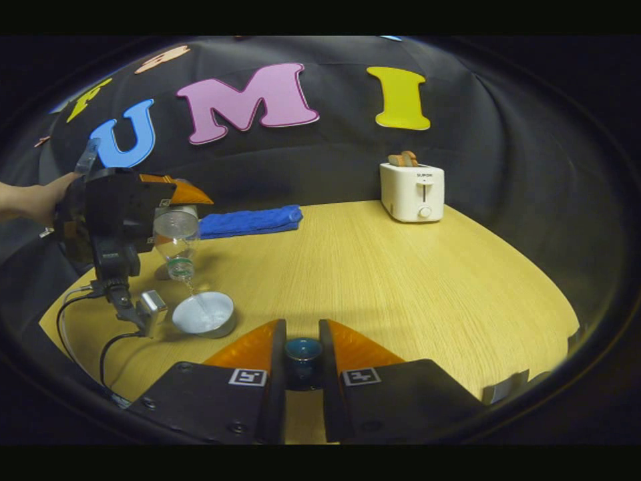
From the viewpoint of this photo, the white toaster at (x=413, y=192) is 44.2 centimetres away.
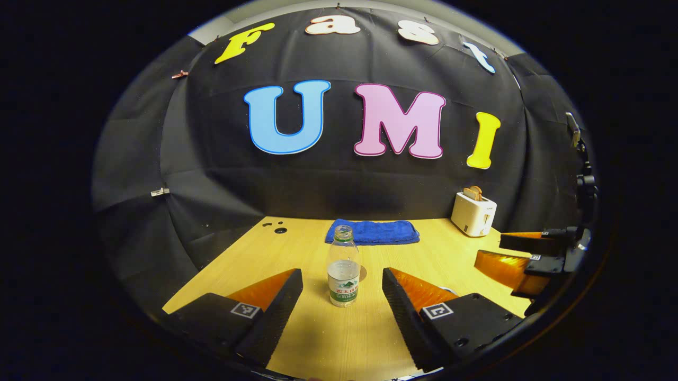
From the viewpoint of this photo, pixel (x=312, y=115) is 52.5 centimetres away.
